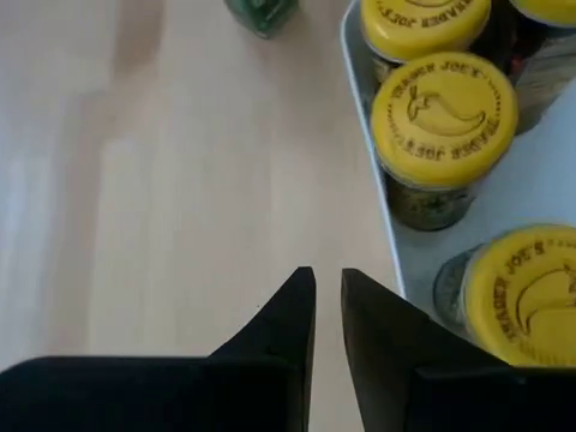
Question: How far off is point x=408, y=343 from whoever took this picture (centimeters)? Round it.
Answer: 6 cm

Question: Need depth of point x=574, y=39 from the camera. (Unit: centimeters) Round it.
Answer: 15 cm

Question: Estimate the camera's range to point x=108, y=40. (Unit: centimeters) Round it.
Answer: 33 cm

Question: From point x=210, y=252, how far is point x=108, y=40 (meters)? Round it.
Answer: 0.22 m

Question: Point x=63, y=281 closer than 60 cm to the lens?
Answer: yes

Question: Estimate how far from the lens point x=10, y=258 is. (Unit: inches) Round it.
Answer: 12 in

